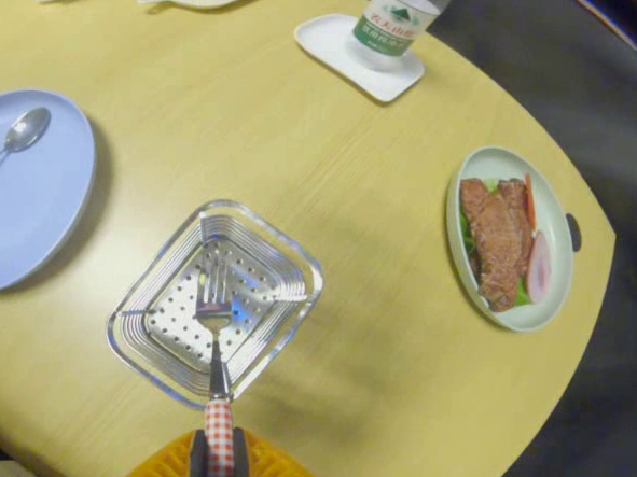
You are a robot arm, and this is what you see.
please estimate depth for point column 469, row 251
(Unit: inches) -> 12.9
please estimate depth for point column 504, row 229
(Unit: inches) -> 12.7
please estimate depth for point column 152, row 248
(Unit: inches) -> 10.4
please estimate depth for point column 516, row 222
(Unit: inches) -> 13.1
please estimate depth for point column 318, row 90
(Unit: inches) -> 13.3
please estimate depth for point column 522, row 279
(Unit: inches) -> 12.8
